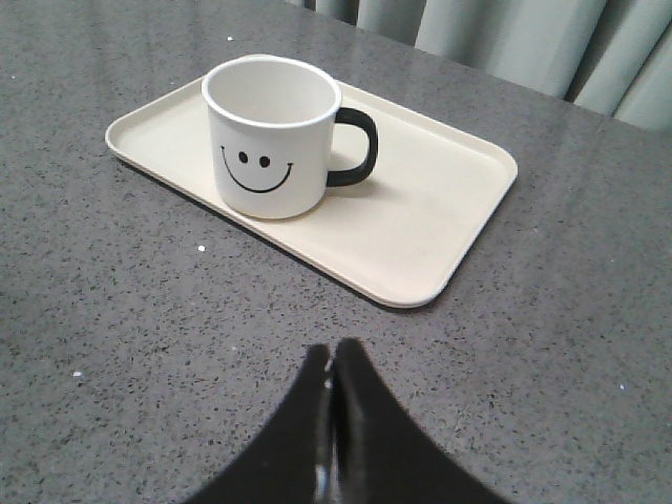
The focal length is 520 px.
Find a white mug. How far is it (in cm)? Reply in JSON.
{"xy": [274, 107], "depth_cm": 40.5}
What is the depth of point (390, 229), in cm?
39.4
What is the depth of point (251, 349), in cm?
31.1
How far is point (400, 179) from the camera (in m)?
0.44
